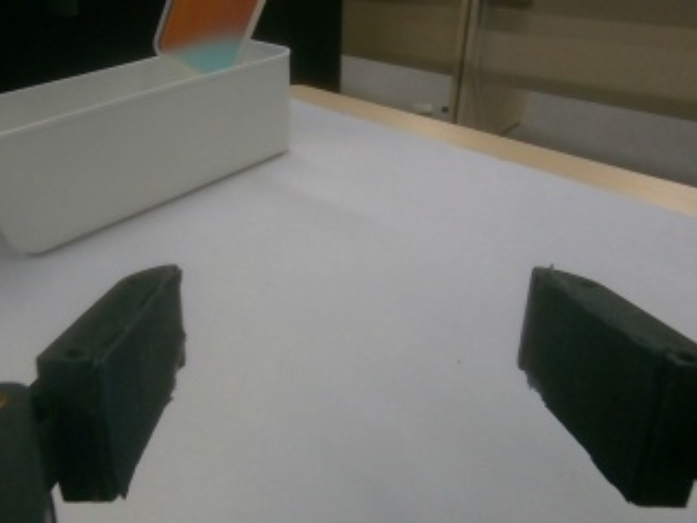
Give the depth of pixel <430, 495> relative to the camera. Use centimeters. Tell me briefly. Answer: Looks like 19.9 centimeters.
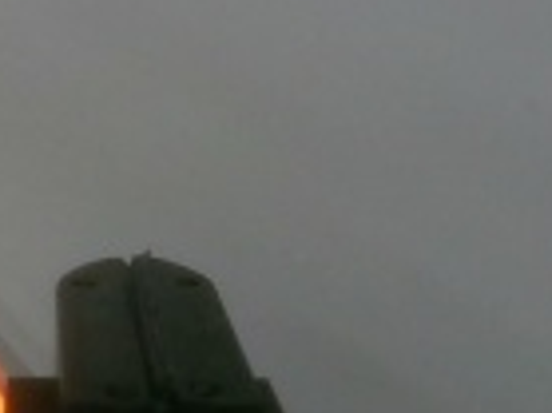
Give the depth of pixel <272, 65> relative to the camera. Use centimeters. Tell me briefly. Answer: Looks like 17.7 centimeters.
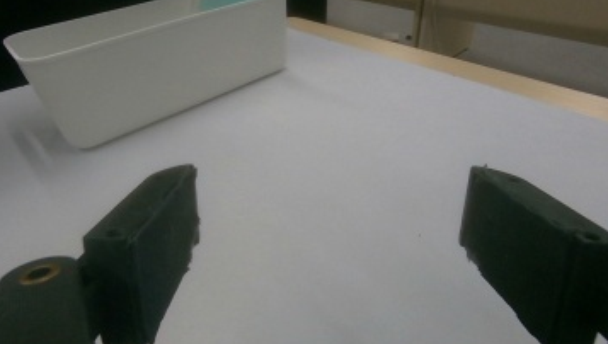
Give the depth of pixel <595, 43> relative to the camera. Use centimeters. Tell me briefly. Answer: Looks like 135.0 centimeters.
